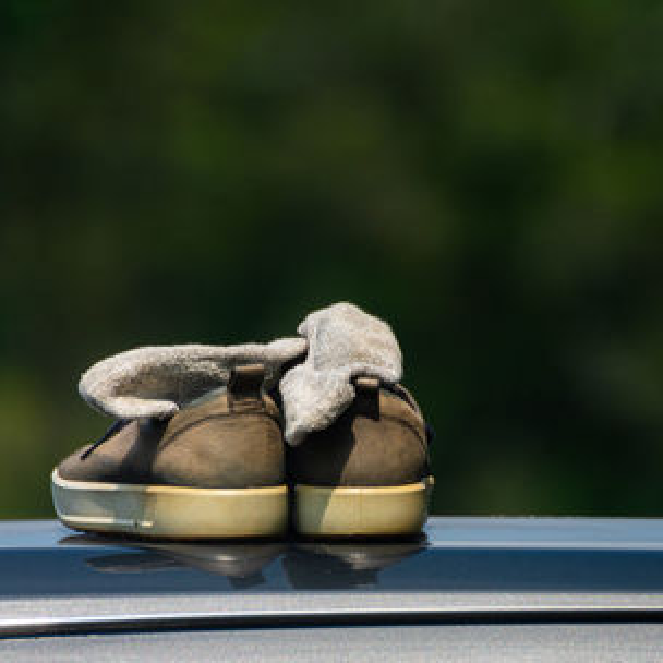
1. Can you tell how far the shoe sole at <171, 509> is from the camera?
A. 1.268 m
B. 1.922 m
A
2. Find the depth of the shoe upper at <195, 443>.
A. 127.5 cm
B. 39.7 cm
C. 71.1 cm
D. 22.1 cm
A
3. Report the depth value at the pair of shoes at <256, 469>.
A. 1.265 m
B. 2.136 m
A
